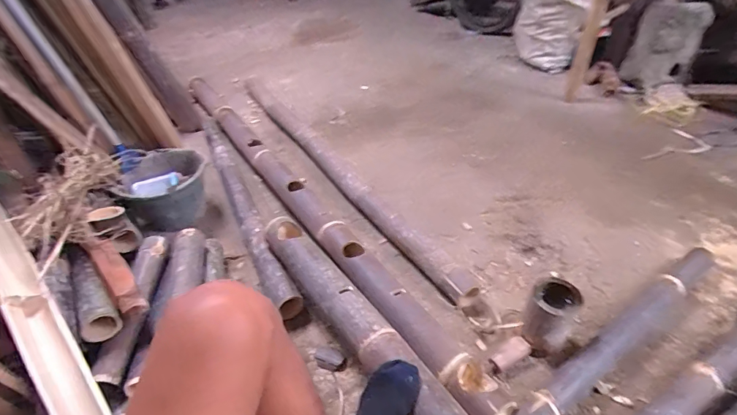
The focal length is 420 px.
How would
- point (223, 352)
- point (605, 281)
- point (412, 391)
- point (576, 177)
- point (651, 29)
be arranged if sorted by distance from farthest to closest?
point (651, 29)
point (576, 177)
point (605, 281)
point (412, 391)
point (223, 352)

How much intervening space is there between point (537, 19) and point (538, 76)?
267mm

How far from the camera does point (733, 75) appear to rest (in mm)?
1645

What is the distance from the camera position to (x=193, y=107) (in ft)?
6.293

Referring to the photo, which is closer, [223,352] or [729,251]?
[223,352]

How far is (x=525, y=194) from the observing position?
1.306m

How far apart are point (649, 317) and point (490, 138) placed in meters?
0.887

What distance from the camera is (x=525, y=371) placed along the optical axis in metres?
0.836

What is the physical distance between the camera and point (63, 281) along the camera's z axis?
34.75 inches

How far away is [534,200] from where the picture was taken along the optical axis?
127.7cm

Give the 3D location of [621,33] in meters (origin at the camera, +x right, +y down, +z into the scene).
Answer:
(1.154, -0.795, 1.908)

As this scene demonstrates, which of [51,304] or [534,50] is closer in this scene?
[51,304]

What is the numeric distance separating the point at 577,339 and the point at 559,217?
0.423 m

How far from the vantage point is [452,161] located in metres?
1.504

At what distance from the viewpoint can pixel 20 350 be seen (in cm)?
78.0

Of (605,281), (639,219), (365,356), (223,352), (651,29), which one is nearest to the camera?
(223,352)

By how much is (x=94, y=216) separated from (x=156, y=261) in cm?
20.1

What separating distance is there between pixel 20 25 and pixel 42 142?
35.8 centimetres

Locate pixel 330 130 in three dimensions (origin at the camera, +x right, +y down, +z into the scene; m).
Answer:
(-0.160, -0.322, 1.748)

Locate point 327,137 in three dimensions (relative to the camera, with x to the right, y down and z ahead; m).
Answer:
(-0.167, -0.287, 1.722)

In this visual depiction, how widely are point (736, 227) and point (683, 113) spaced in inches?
28.73

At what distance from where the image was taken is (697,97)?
168.1 cm

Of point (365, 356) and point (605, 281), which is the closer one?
point (365, 356)
